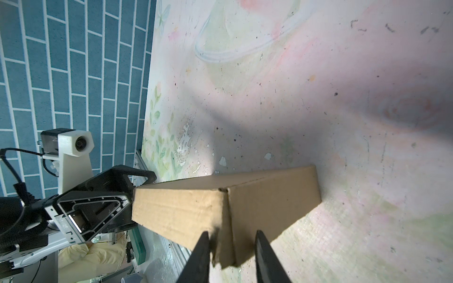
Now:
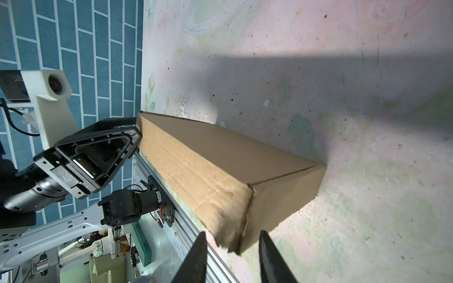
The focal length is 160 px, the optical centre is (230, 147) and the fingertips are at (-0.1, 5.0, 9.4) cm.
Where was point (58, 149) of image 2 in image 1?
[59, 205]
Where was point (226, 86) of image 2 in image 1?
[230, 125]
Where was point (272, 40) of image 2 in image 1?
[280, 97]
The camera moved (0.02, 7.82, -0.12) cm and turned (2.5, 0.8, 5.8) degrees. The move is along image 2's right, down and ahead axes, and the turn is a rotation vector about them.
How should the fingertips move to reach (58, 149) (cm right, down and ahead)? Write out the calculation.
Match in image 1: (59, 205)
Lens distortion: small
With the camera's turn undone = (59, 205) rotated by (-2.5, -0.8, -5.8) degrees = (58, 232)
Parallax in y = 232 − 149 = 83 px
Pixels from centre = 232 − 147 = 85 px
Depth = (focal length × move down − pixels from centre × move ahead) / parallax = (160 × 7.82 − 85 × (-0.12)) / 83 = (1251.2 − (-10.2)) / 83 = 1261.4 / 83 = 15.2 cm
Right of the camera = (x − centre x) × depth / focal length = (58 − 230) × 15.2 / 160 = -16.3 cm
Down from the camera = (y − centre y) × depth / focal length = (149 − 147) × 15.2 / 160 = 0.2 cm
From the fingertips = (right, down, depth) − fingertips = (-16.3, 0.2, 15.2) − (-0.1, 5.0, 9.4) = (-16.2, -4.8, 5.8) cm
Between the fingers? no
